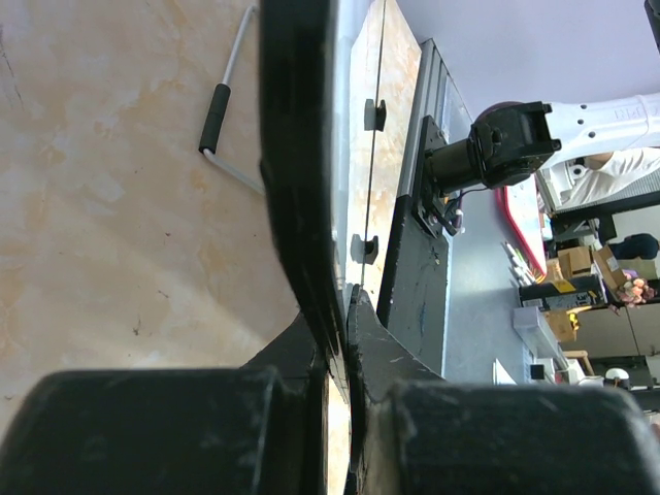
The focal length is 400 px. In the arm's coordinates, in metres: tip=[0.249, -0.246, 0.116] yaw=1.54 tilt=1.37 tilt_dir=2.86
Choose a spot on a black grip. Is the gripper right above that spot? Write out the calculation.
Black grip: pixel (223, 92)
Where the gripper would land: (182, 331)
Offset right in the picture ≈ -0.001 m
Offset up in the picture ≈ 0.157 m
Picture right, in the arm's axes = (cos(yaw), sin(yaw)) = (cos(1.54), sin(1.54)) = (0.031, 1.000)
Picture up, in the arm's axes = (-sin(yaw), cos(yaw)) = (-1.000, 0.031)
Move = offset right · picture right + offset up · picture up = -0.001 · (0.031, 1.000) + 0.157 · (-1.000, 0.031) = (-0.157, 0.004) m
Goal = tip + move = (0.249, -0.246) + (-0.157, 0.004) = (0.092, -0.242) m
Distance to move = √((-0.157)² + 0.004²) = 0.157 m
Lined up (within 0.02 m)? 0.157 ≥ 0.02, so no
